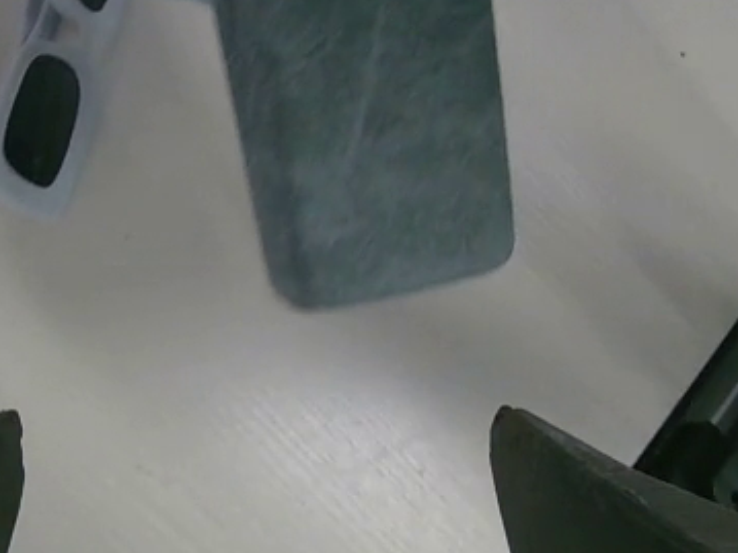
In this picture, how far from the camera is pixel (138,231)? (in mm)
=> It's 321 millimetres away.
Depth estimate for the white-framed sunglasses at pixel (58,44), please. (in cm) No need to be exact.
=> About 30 centimetres from the camera.
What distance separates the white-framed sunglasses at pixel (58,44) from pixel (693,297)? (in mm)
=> I'd say 317 millimetres.
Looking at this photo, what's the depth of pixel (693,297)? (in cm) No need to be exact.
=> It's 42 centimetres away.
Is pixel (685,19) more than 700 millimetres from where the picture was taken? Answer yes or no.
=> no
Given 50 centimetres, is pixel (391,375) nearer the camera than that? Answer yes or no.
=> yes
